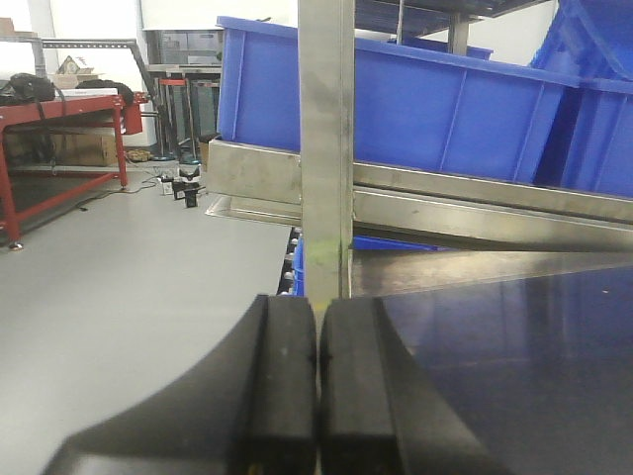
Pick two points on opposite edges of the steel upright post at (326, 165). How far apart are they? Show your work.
True size ~ 6.3 cm
Edges: (301, 165), (352, 165)
Size in the image = 352 - 301 = 51 px
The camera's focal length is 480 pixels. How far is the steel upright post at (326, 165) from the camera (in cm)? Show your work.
Distance from the camera = focal length * true size / size in the image = 480 * 6.3 / 51 = 59.3 cm
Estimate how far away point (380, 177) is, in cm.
64.1
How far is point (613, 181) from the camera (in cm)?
66.3
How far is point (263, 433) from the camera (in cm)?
7.3
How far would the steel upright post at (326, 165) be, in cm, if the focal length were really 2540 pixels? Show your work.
Distance from the camera = focal length * true size / size in the image = 2540 * 6.3 / 51 = 313.8 cm
